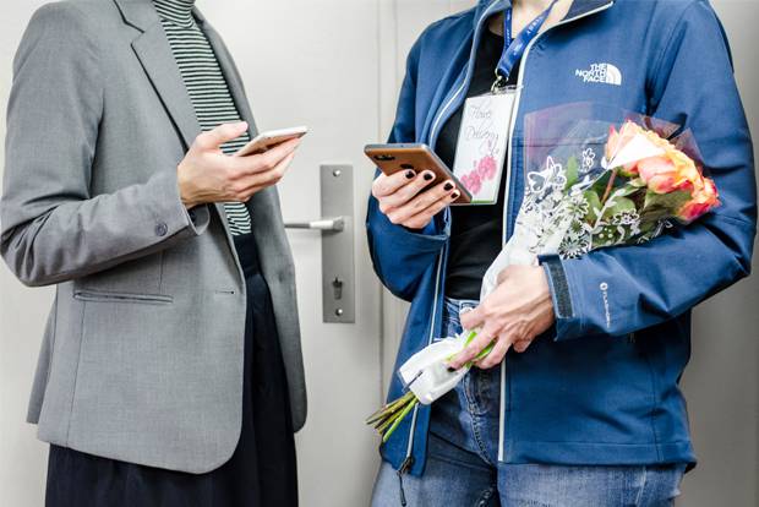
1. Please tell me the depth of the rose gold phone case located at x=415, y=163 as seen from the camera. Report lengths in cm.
158.1cm
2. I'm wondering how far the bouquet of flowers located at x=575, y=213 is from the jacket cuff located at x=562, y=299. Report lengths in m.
0.105m
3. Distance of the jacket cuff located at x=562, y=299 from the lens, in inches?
60.5in
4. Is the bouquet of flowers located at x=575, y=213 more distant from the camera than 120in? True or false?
false
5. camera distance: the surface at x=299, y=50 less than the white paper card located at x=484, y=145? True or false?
false
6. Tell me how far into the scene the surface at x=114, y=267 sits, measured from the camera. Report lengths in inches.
67.2in
